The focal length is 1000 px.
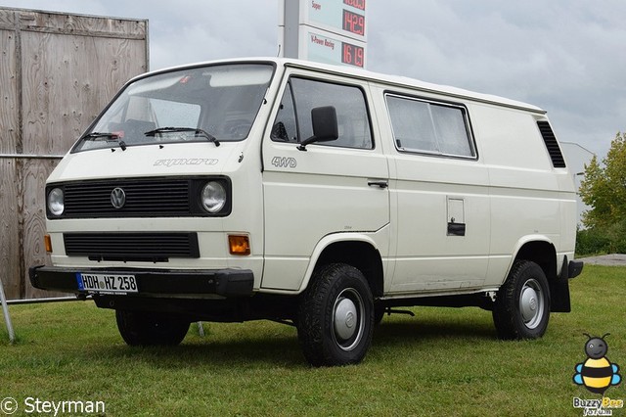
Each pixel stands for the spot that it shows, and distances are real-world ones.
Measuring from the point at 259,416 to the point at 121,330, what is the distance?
3.32 m

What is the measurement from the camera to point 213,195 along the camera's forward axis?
6.85 metres

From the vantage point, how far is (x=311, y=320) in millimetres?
7320

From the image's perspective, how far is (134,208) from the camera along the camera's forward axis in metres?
7.19

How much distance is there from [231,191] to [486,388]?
216cm

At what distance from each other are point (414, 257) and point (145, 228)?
2406mm

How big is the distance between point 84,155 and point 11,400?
234cm

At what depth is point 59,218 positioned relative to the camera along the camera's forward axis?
7746 mm

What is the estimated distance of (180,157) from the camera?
278 inches

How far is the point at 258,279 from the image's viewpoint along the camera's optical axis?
6.95 metres

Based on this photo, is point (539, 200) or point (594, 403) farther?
point (539, 200)

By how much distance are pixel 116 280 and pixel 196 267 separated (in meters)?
0.66

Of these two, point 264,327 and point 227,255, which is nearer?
point 227,255

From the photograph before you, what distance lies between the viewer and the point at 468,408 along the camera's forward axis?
600 cm

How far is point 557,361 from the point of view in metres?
7.84

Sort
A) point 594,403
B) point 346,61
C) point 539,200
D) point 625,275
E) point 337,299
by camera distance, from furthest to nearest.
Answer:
point 625,275 > point 346,61 > point 539,200 > point 337,299 > point 594,403

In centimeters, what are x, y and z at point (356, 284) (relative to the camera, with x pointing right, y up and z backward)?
(33, -58, -767)

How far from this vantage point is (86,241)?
24.7ft

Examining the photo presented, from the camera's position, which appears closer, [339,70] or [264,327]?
[339,70]

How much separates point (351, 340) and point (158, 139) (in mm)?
2129

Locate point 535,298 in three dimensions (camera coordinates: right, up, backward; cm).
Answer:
(222, -89, -997)

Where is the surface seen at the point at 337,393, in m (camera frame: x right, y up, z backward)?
(0.16, -1.18, -6.42)

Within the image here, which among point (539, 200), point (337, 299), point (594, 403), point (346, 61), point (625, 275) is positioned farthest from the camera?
point (625, 275)
